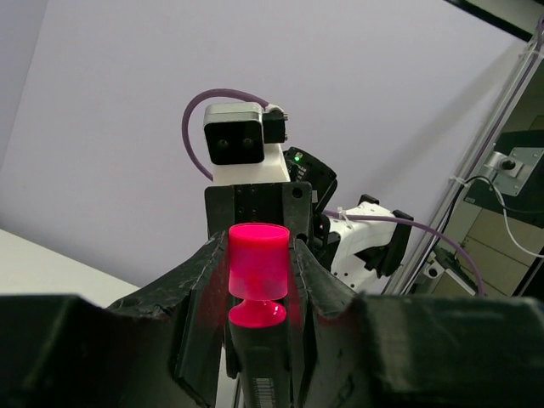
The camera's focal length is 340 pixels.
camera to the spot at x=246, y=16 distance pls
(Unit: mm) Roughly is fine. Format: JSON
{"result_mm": 716}
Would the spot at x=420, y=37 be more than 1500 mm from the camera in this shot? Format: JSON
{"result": false}
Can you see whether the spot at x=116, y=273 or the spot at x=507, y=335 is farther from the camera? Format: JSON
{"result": "spot at x=116, y=273"}
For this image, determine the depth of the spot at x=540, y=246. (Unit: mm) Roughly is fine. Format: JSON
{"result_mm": 2581}
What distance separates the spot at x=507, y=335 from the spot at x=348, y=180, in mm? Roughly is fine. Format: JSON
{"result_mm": 766}
